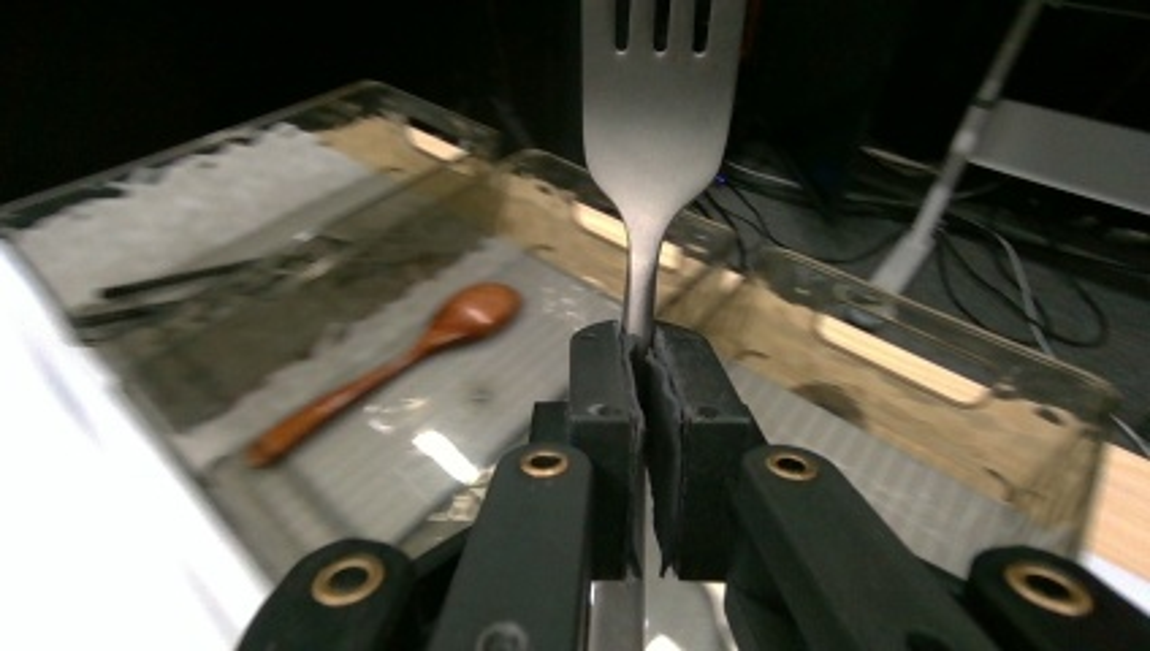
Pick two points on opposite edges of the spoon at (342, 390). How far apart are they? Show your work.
Actual size ≈ 16.9 cm
Edges: (250, 445), (512, 291)
Apparent size = sqrt((512 - 250)^2 + (445 - 291)^2) = 304 px
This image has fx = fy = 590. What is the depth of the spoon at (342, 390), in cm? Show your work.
Depth = focal length * actual size / apparent size = 590 * 16.9 / 304 = 32.8 cm
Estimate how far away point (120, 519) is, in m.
0.28
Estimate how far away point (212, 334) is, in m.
0.30
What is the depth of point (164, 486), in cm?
29.4
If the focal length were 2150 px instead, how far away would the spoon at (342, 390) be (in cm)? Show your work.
Depth = focal length * actual size / apparent size = 2150 * 16.9 / 304 = 119.5 cm
